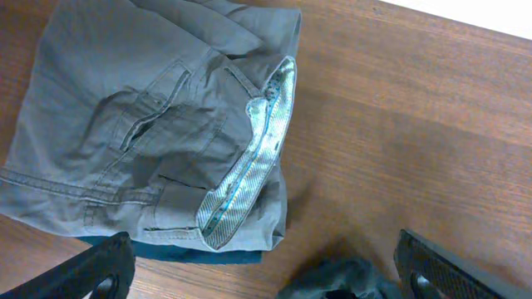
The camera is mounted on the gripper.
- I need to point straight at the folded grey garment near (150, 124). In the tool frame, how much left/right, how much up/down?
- left: 11.6 cm / down: 2.4 cm
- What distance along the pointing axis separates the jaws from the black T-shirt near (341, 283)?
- 12.1 cm
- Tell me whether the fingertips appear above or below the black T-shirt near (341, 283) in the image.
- above
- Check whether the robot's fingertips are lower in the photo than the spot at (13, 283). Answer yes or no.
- no
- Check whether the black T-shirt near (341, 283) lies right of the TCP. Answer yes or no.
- yes
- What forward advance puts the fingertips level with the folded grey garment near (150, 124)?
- 18.2 cm
